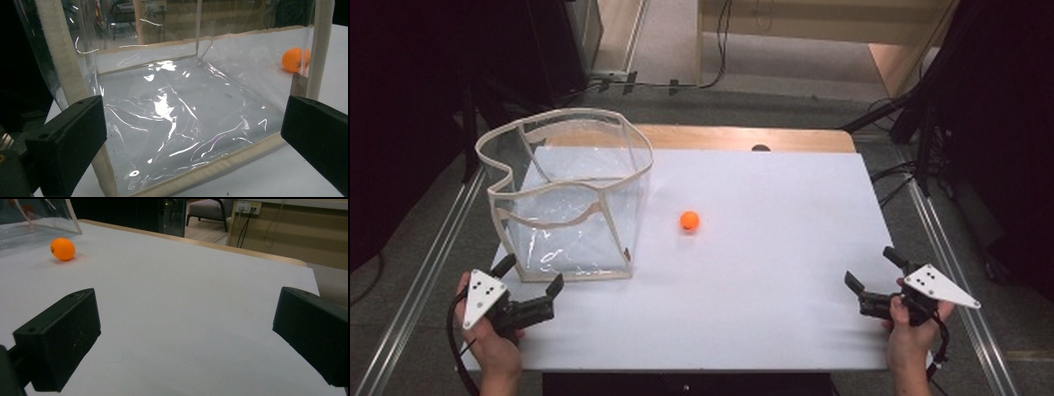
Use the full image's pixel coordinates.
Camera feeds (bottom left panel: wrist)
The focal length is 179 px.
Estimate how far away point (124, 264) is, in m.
0.335
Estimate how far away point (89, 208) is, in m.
1.220
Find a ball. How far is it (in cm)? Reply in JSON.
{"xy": [63, 249], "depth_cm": 32.2}
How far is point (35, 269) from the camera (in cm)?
30.7
